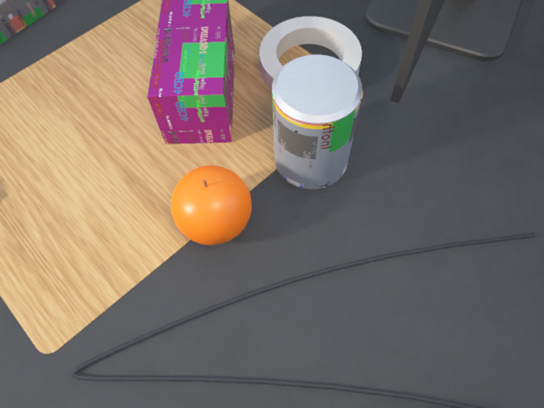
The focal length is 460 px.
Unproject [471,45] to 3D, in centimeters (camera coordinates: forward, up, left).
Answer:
(53.1, 18.2, -22.9)

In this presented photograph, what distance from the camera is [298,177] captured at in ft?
1.43

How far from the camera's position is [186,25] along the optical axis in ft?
1.52

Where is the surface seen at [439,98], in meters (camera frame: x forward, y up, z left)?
(0.508, 0.116, -0.185)

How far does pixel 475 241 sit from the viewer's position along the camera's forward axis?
420mm

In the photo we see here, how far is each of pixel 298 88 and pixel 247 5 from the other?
27.3 centimetres

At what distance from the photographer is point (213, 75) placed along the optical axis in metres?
0.43

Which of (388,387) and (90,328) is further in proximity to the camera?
(90,328)

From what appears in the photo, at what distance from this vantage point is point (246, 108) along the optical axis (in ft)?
1.66

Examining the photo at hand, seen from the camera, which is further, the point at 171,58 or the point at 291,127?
the point at 171,58

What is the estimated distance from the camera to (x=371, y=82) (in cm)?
52.2

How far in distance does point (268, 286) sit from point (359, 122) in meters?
0.21

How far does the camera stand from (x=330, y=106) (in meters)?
0.36

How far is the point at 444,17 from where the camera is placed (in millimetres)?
555

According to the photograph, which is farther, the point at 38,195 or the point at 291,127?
the point at 38,195

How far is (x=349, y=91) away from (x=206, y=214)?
0.15 m

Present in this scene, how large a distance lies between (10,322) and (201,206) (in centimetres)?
19.7
